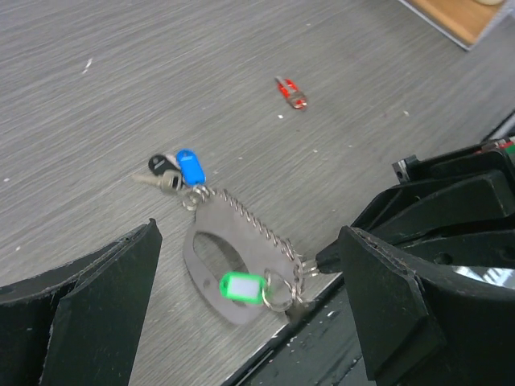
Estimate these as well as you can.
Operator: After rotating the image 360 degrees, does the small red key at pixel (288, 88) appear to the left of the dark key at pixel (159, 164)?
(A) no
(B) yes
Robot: A
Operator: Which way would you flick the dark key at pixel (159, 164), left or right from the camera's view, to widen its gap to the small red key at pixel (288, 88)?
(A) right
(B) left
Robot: B
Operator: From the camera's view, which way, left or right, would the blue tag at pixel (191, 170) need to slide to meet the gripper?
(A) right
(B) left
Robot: A
